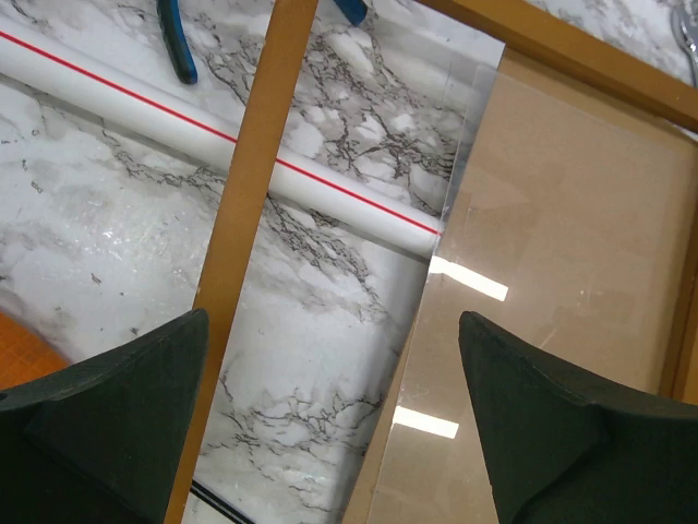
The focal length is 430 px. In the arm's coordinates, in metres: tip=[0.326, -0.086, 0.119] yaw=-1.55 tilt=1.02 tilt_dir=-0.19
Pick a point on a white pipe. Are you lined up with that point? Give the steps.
White pipe: at (37, 60)
Spot straight below the gripper: (282, 319)
Gap right in the image ≈ -0.120 m
Gap up in the image ≈ 0.119 m
Image right, in the arm's axes = (cos(yaw), sin(yaw)) = (cos(-1.55), sin(-1.55)) = (0.021, -1.000)
Image up, in the arm's axes = (-sin(yaw), cos(yaw)) = (1.000, 0.021)
Move = gap right × image right + gap up × image up = -0.120 × (0.021, -1.000) + 0.119 × (1.000, 0.021) = (0.116, 0.122) m
Goal = tip + move = (0.326, -0.086) + (0.116, 0.122) = (0.442, 0.036) m
Length of the move = √(0.116² + 0.122²) = 0.168 m
Lined up (within 0.02 m)? 0.168 ≥ 0.02, so no
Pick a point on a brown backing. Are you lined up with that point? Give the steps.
Brown backing: at (233, 234)
Spot straight below the gripper: (282, 319)
Gap right in the image ≈ -0.032 m
Gap up in the image ≈ 0.036 m
Image right, in the arm's axes = (cos(yaw), sin(yaw)) = (cos(-1.55), sin(-1.55)) = (0.021, -1.000)
Image up, in the arm's axes = (-sin(yaw), cos(yaw)) = (1.000, 0.021)
Move = gap right × image right + gap up × image up = -0.032 × (0.021, -1.000) + 0.036 × (1.000, 0.021) = (0.035, 0.033) m
Goal = tip + move = (0.326, -0.086) + (0.035, 0.033) = (0.361, -0.053) m
Length of the move = √(0.035² + 0.033²) = 0.048 m
Lined up (within 0.02 m)? 0.048 ≥ 0.02, so no
